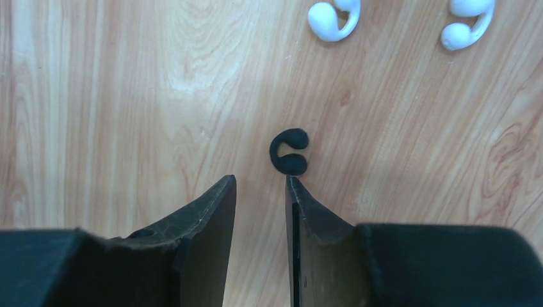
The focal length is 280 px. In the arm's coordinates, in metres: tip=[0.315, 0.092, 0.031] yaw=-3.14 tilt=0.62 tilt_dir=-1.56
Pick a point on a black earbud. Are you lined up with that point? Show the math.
Black earbud: at (291, 163)
Spot straight below the gripper: (259, 172)
Gap right in the image ≈ 0.019 m
Gap up in the image ≈ 0.007 m
Image right, in the arm's axes = (cos(yaw), sin(yaw)) = (cos(-3.14), sin(-3.14)) = (-1.000, -0.002)
Image up, in the arm's axes = (-sin(yaw), cos(yaw)) = (0.002, -1.000)
Move = gap right · image right + gap up · image up = 0.019 · (-1.000, -0.002) + 0.007 · (0.002, -1.000) = (-0.019, -0.007) m
New position = tip + move = (0.315, 0.092) + (-0.019, -0.007) = (0.296, 0.085) m
Length of the move = √((-0.019)² + (-0.007)²) = 0.02025 m
Lined up (within 0.02 m)? 0.02025 ≥ 0.02, so no
